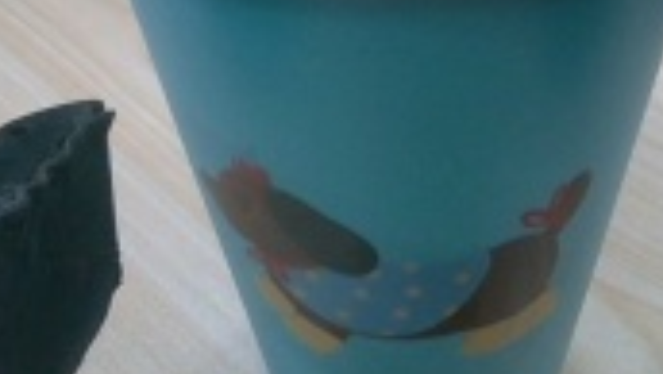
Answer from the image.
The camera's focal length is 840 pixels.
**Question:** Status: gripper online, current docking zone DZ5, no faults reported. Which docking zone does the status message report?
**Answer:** The status message reports docking zone DZ5.

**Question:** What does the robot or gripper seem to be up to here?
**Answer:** It seems to be approaching a cup, perhaps to pick it up, though the photo alone doesn't make that certain.

**Question:** How much is the distance from the surface at (233, 368) to the surface at (533, 140)? Use cm.
**Answer:** 10.6

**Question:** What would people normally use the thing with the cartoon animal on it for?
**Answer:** It is normally used for holding a drink.

**Question:** The surface at (518, 55) or the surface at (545, 252): which one is farther away from the camera?
**Answer:** surface at (545, 252)

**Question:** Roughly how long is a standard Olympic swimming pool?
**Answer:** 50 metres

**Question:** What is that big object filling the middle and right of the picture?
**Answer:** A cup

**Question:** How much is the distance from the cup at (406, 148) to the surface at (545, 252)? Use cm.
**Answer:** 3.2

